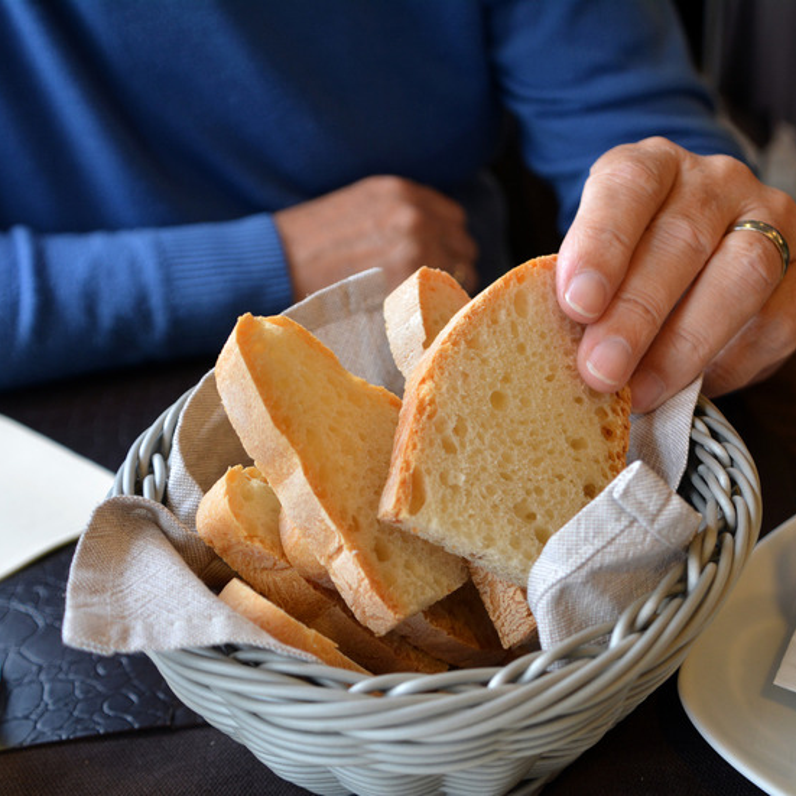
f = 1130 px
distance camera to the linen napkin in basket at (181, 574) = 36.5 cm
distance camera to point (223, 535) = 39.3 cm
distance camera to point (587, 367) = 43.4 cm
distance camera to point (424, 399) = 40.4 cm
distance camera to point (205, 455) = 44.6 cm
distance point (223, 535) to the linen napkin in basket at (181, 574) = 3.0 cm
